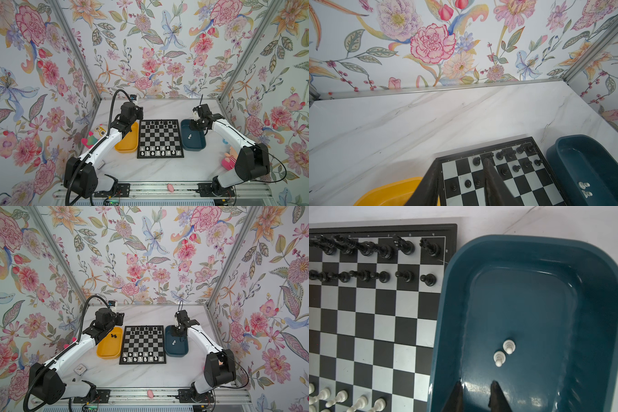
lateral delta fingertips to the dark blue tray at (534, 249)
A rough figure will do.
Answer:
0.06 meters to the right.
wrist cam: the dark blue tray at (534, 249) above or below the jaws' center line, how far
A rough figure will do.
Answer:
0.06 meters up.
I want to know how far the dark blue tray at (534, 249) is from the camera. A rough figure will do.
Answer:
0.15 meters.
